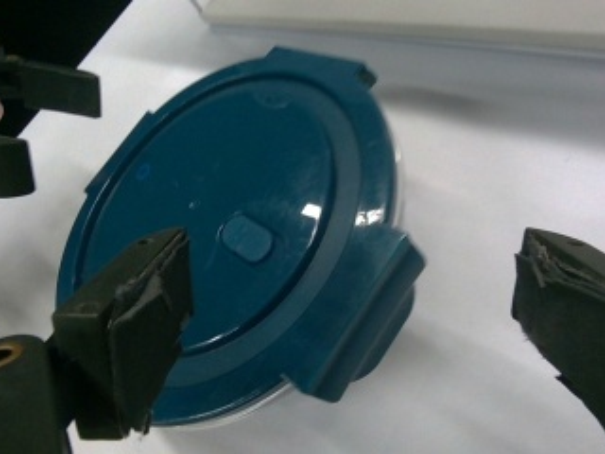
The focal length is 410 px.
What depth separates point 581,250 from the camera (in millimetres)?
80

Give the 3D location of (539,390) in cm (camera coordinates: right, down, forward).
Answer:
(8.4, 5.8, 14.1)

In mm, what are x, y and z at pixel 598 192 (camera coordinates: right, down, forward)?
(118, -14, 159)

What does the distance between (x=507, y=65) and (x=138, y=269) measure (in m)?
0.20

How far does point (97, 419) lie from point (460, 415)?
12.9 centimetres

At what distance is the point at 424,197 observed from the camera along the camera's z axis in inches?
7.62

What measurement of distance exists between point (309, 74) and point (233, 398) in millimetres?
115

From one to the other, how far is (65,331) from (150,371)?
0.02 metres

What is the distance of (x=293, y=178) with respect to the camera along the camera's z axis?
5.34 inches

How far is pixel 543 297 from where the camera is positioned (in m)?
0.08

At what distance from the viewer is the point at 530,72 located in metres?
0.20

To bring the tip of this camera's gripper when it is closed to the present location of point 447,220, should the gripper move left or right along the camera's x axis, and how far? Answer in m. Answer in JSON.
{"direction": "right", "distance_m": 0.053}

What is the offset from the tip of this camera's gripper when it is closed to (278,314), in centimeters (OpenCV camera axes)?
(-1.9, 1.6, 0.5)

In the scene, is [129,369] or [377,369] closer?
[129,369]

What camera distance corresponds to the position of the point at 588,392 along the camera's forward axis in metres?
0.07

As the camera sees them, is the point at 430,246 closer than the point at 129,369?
No

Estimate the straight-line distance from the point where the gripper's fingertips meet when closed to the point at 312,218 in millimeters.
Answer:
20

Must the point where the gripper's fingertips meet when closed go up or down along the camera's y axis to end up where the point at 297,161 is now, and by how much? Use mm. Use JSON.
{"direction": "up", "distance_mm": 30}

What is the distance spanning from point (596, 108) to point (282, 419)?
19.2 centimetres

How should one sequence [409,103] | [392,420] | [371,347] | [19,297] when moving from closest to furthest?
1. [371,347]
2. [392,420]
3. [409,103]
4. [19,297]

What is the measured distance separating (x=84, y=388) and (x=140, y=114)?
0.32 m

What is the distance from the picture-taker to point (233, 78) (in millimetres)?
178

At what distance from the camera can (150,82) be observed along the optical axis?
0.36 metres

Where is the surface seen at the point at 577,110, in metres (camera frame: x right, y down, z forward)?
(0.122, -0.052, 0.177)

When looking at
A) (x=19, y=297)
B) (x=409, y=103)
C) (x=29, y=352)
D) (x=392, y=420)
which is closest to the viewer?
(x=29, y=352)

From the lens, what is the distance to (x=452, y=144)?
0.20 meters

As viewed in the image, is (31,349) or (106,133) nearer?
(31,349)
